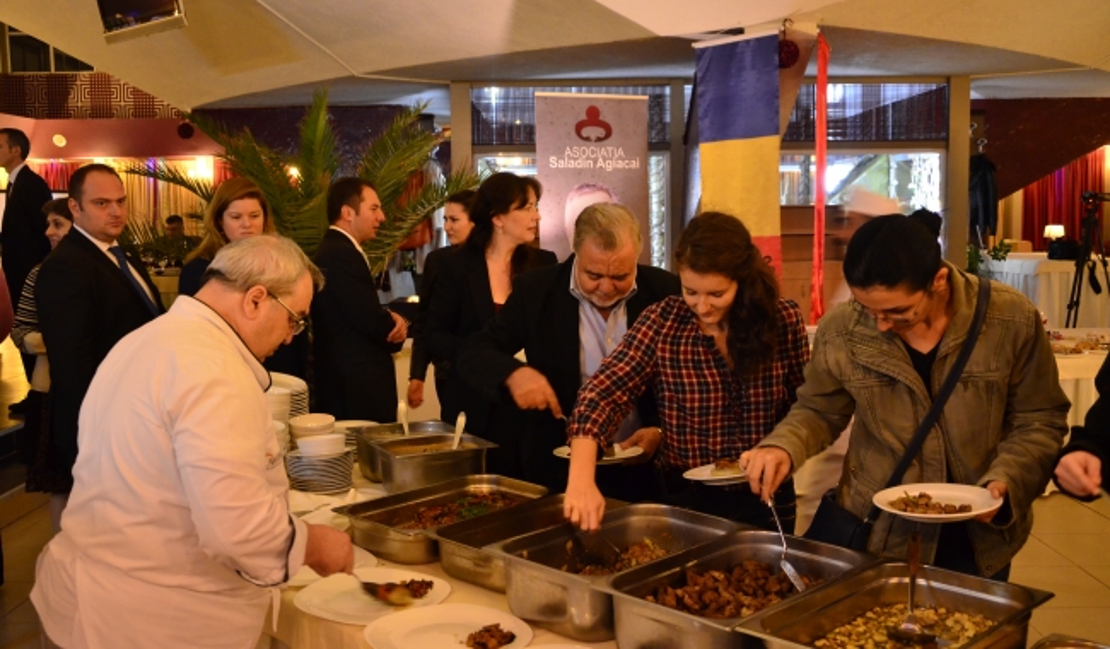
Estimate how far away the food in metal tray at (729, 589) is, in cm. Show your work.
Endpoints: (644, 599), (790, 579)
Physical size ~ 24.3 cm
Size in the image = sqrt((790 - 644)**2 + (599 - 579)**2) = 147 px
Focal length ~ 1080 px
Distance = focal length * physical size / size in the image = 1080 * 24.3 / 147 = 178.5 cm
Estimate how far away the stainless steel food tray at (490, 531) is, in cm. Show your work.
Endpoints: (439, 559), (564, 521)
Physical size ~ 25.7 cm
Size in the image = sqrt((564 - 439)**2 + (559 - 521)**2) = 131 px
Distance = focal length * physical size / size in the image = 1080 * 25.7 / 131 = 211.9 cm
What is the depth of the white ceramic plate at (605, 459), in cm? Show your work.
Endpoints: (552, 453), (643, 454)
Physical size ~ 20.5 cm
Size in the image = sqrt((643 - 552)**2 + (454 - 453)**2) = 91 px
Distance = focal length * physical size / size in the image = 1080 * 20.5 / 91 = 243.3 cm
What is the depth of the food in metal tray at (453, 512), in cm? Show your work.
Endpoints: (399, 526), (511, 495)
Physical size ~ 25.7 cm
Size in the image = sqrt((511 - 399)**2 + (526 - 495)**2) = 116 px
Distance = focal length * physical size / size in the image = 1080 * 25.7 / 116 = 239.3 cm
